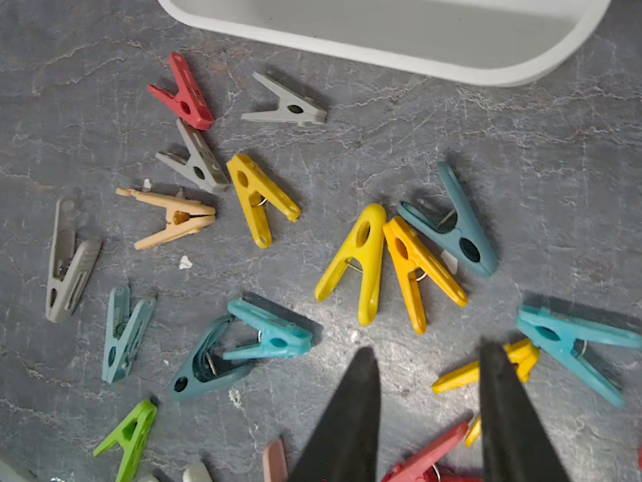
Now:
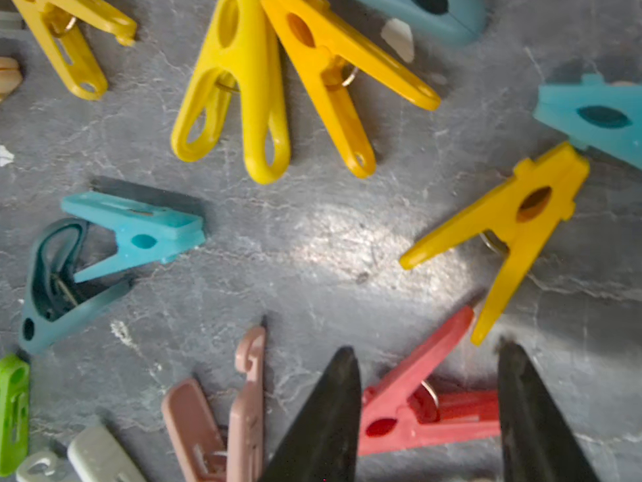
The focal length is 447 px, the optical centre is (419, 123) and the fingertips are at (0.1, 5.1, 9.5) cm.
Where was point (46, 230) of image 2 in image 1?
[214, 321]
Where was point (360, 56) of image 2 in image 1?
[429, 269]
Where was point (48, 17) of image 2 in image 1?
[251, 196]
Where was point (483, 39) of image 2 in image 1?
[494, 274]
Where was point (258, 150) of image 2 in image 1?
[365, 307]
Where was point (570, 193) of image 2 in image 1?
[527, 369]
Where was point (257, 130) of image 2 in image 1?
[367, 296]
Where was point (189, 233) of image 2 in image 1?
[306, 343]
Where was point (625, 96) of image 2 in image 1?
[558, 325]
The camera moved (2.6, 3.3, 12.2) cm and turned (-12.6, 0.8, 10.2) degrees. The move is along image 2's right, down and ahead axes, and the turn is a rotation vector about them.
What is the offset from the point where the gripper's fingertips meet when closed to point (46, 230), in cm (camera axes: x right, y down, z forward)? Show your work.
In image 1: (214, 321)
Lens distortion: small
Corrected for the turn = (214, 321) rotated by (12.6, -0.8, -10.2) degrees = (250, 244)
Shift in x = 250 - 46 = 204 px
Pixels from centre = 250 - 419 = -169 px
Depth = (focal length × move right - pixels from centre × move ahead) / shift = (447 × 2.6 - (-169) × 12.2) / 204 = (1162.2 - (-2061.8)) / 204 = 3224 / 204 = 15.8 cm
Right of the camera ≈ -13.3 cm
Down from the camera ≈ 3.6 cm
From the fingertips = (right, down, depth) - fingertips = (-13.3, 3.6, 15.8) - (0.1, 5.1, 9.5) = (-13.4, -1.5, 6.3) cm
Between the fingers? no
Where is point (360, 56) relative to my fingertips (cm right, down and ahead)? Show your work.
In image 1: (429, 269)
Lens distortion: small, but non-square pixels can throw off triangulation
Depth ≈ 11.7 cm
Right of the camera ≈ -1.5 cm
Down from the camera ≈ -1.6 cm
From the fingertips = (right, down, depth) - fingertips = (-1.5, -1.6, 11.7) - (0.1, 5.1, 9.5) = (-1.6, -6.7, 2.2) cm
Between the fingers? no
